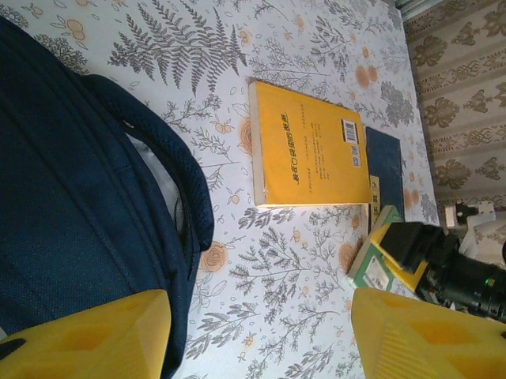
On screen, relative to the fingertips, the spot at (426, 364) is lower.
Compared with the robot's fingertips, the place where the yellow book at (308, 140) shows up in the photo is higher.
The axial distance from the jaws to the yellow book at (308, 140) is 0.31 metres.
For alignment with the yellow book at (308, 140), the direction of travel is right.
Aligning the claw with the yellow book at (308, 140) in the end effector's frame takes 0.06 metres right and 0.04 metres down.
